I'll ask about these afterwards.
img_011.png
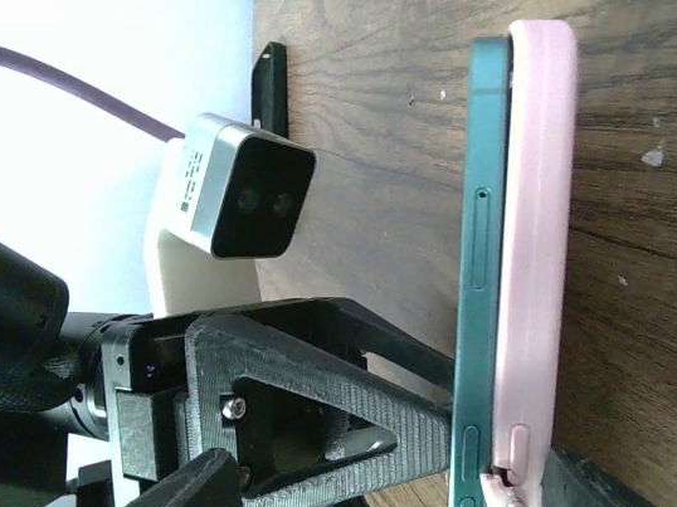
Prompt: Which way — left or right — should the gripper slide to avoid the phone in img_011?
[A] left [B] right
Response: A

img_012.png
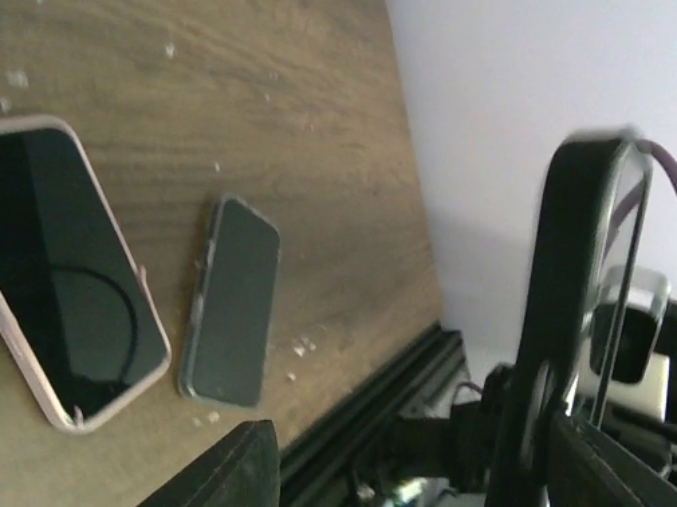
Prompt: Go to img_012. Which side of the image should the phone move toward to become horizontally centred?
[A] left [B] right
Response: B

